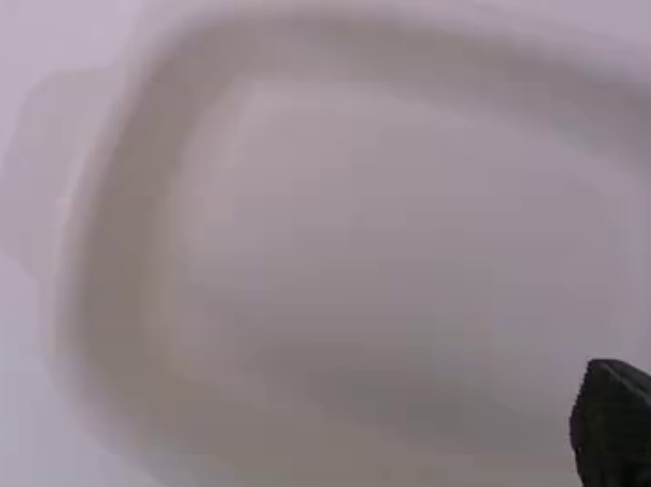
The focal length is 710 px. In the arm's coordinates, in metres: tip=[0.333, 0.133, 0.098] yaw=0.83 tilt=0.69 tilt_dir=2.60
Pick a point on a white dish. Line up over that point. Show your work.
White dish: pixel (374, 209)
Going straight down, the gripper lands at: (311, 346)
Error right in the image: about 0.022 m
Error up in the image: about 0.042 m
Image right, in the arm's axes = (cos(yaw), sin(yaw)) = (cos(0.83), sin(0.83)) = (0.675, 0.738)
Image up, in the arm's axes = (-sin(yaw), cos(yaw)) = (-0.738, 0.675)
Move = error right * image right + error up * image up = 0.022 * (0.675, 0.738) + 0.042 * (-0.738, 0.675) = (-0.016, 0.045) m
New position = tip + move = (0.333, 0.133) + (-0.016, 0.045) = (0.317, 0.178) m
Distance to move = sqrt((-0.016)^2 + 0.045^2) = 0.048 m
Already lined up (within 0.02 m)? 0.048 >= 0.02, so no
